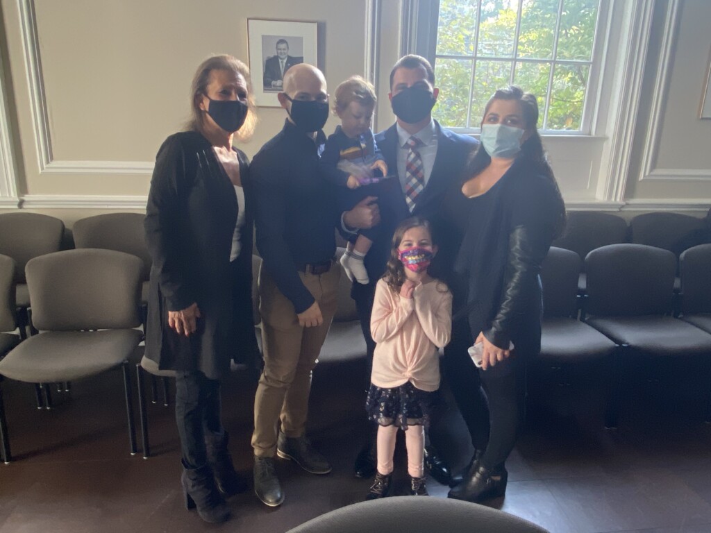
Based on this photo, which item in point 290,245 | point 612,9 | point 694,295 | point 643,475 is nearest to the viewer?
point 290,245

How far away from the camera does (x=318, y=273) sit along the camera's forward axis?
1864 mm

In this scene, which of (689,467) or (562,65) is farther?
(562,65)

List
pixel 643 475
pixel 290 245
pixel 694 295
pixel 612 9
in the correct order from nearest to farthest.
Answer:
pixel 290 245, pixel 643 475, pixel 694 295, pixel 612 9

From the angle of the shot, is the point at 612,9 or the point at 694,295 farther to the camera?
the point at 612,9

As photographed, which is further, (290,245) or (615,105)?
(615,105)

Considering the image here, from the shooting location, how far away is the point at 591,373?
3.10 meters

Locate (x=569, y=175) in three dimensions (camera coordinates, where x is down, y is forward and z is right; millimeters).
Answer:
(-686, 3676, 1610)

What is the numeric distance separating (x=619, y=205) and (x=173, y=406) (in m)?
3.32

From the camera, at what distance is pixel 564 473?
7.13 feet

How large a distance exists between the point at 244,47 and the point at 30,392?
2377 mm

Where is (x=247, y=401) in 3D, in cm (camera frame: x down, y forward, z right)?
(75, 272, -60)

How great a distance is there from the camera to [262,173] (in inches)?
65.5

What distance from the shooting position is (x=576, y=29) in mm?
3482

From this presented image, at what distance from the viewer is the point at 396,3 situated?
306 centimetres

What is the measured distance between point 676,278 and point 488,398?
7.56ft

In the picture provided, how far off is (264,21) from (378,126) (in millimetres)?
948

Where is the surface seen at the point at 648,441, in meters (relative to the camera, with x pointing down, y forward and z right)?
(0.87, 2.43, 1.46)

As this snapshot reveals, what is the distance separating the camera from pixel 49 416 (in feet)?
8.24

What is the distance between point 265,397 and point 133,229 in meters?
1.75

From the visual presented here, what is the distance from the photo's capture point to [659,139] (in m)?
3.56

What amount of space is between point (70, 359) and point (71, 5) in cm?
216

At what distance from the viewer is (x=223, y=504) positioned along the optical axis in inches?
73.6
